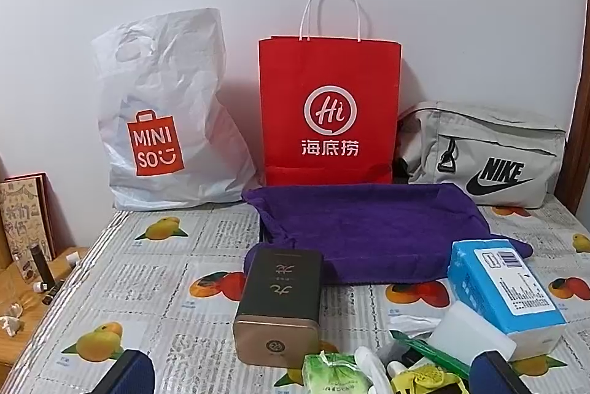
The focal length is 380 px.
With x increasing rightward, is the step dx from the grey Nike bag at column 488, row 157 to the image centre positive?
No.
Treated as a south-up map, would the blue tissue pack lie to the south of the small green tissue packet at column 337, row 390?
Yes.
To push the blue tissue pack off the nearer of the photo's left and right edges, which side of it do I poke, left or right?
Left.
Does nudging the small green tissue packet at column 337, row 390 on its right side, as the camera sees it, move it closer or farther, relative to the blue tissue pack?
Farther.
